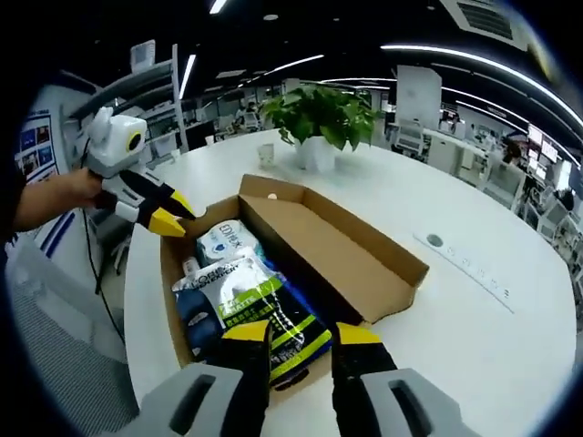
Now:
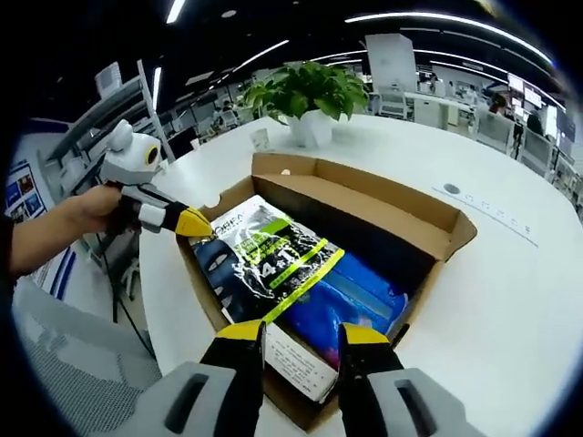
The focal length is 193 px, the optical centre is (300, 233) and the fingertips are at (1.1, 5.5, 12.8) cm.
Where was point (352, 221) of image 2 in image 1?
[306, 262]
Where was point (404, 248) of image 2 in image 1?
[338, 298]
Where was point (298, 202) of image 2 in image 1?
[270, 231]
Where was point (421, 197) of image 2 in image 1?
[391, 246]
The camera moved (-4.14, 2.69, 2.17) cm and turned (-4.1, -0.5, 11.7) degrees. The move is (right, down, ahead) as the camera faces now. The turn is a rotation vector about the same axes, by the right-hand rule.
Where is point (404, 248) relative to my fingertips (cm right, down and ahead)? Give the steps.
Same point in image 1: (338, 298)
Lens distortion: too large to triangulate
Depth ~ 14.8 cm
Right of the camera ~ 8.8 cm
Down from the camera ~ 1.3 cm
From the fingertips = (right, down, depth) - fingertips = (8.8, 1.3, 14.8) - (1.1, 5.5, 12.8) = (7.7, -4.2, 2.0) cm
Between the fingers? no
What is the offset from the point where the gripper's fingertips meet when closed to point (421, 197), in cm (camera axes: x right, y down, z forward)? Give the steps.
Same point in image 1: (391, 246)
Lens distortion: too large to triangulate
Depth ~ 24.8 cm
Right of the camera ~ 18.3 cm
Down from the camera ~ -5.5 cm
From the fingertips = (right, down, depth) - fingertips = (18.3, -5.5, 24.8) - (1.1, 5.5, 12.8) = (17.2, -11.0, 12.0) cm
Between the fingers? no
